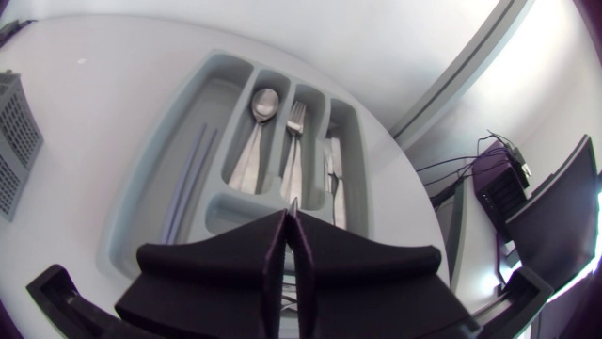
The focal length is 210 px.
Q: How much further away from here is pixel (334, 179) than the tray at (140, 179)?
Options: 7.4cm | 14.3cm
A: 14.3cm
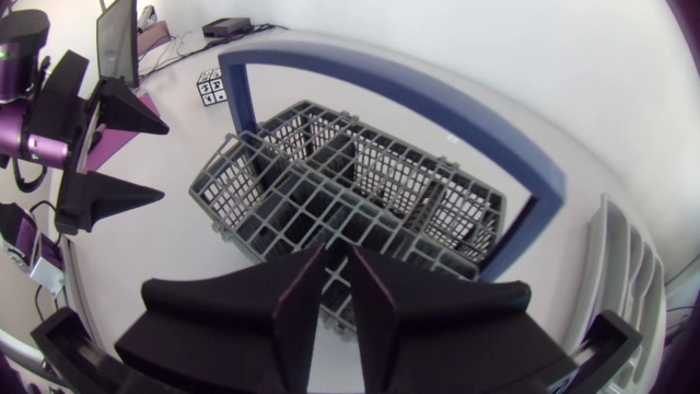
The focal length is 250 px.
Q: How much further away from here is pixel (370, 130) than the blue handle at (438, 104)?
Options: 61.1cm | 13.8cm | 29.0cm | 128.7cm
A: 13.8cm
